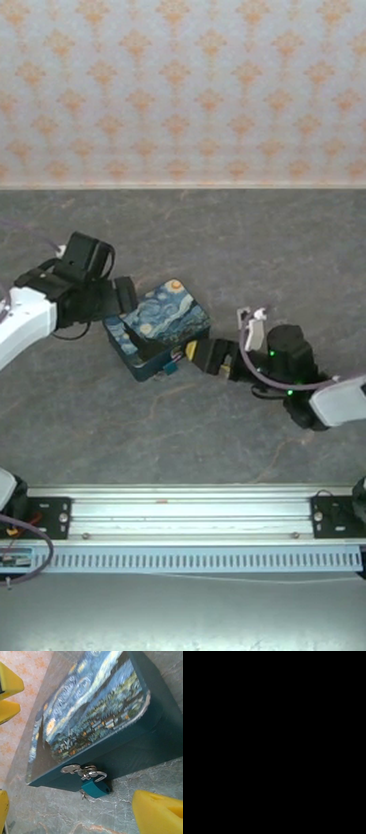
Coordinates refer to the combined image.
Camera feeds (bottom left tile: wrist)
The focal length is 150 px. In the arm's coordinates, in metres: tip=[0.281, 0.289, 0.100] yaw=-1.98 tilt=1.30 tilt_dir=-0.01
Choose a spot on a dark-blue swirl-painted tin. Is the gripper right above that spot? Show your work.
Dark-blue swirl-painted tin: at (98, 701)
Spot straight below the gripper: (145, 813)
Error right in the image: about 0.031 m (as if seen from straight overhead; perspective puts the point's pixel left of the landing spot)
Error up in the image: about 0.067 m
Image right, in the arm's axes = (cos(yaw), sin(yaw)) = (cos(-1.98), sin(-1.98)) = (-0.398, -0.917)
Image up, in the arm's axes = (-sin(yaw), cos(yaw)) = (0.917, -0.398)
Move = error right * image right + error up * image up = 0.031 * (-0.398, -0.917) + 0.067 * (0.917, -0.398) = (0.049, -0.055) m
New position = tip + move = (0.281, 0.289) + (0.049, -0.055) = (0.330, 0.234) m
Distance to move = sqrt(0.049^2 + (-0.055)^2) = 0.074 m
Lined up (within 0.02 m)? 0.074 >= 0.02, so no
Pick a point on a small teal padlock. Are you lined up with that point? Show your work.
Small teal padlock: at (95, 787)
Spot straight below the gripper: (145, 813)
Error right in the image: about -0.035 m
Error up in the image: about 0.028 m
Image right, in the arm's axes = (cos(yaw), sin(yaw)) = (cos(-1.98), sin(-1.98)) = (-0.398, -0.917)
Image up, in the arm's axes = (-sin(yaw), cos(yaw)) = (0.917, -0.398)
Move = error right * image right + error up * image up = -0.035 * (-0.398, -0.917) + 0.028 * (0.917, -0.398) = (0.040, 0.021) m
New position = tip + move = (0.281, 0.289) + (0.040, 0.021) = (0.321, 0.310) m
Distance to move = sqrt(0.040^2 + 0.021^2) = 0.045 m
Lined up (within 0.02 m)? 0.045 >= 0.02, so no
